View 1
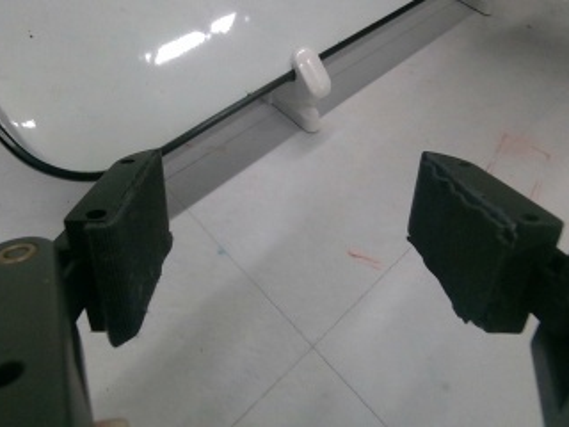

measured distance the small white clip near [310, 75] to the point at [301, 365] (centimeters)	11.6
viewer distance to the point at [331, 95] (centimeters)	20.6
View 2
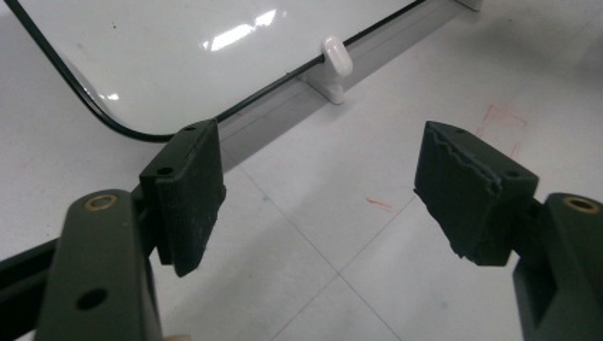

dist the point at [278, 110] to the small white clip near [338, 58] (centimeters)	4.6
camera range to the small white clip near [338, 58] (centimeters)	16.5
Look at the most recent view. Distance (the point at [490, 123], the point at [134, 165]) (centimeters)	20.9
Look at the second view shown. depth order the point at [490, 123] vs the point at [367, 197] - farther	point at [490, 123]
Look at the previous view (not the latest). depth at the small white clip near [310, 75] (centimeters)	16.5
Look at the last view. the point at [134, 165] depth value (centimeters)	15.9
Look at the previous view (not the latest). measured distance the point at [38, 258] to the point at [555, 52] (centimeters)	30.3
